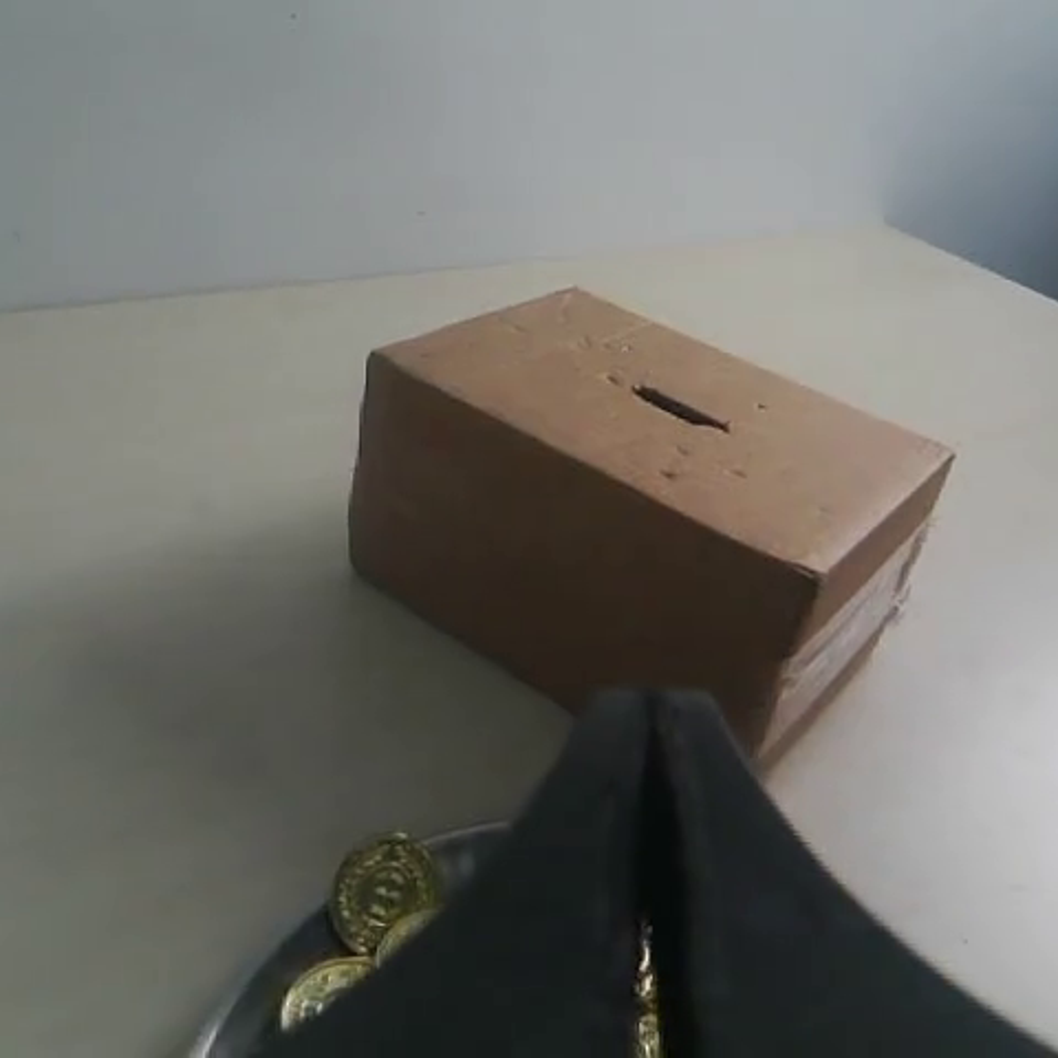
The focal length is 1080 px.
The brown cardboard box at x=600, y=497 vs the coin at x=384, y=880: smaller in real life is the coin.
Moving the coin over to the brown cardboard box at x=600, y=497 requires a horizontal shift in the frame to the right.
The silver plate at x=243, y=1023, as compared with the brown cardboard box at x=600, y=497, is found further to the left in the image.
The vertical direction in the picture that takes the brown cardboard box at x=600, y=497 to the coin is down.
In image terms, the vertical direction the brown cardboard box at x=600, y=497 must move to reach the silver plate at x=243, y=1023 is down.
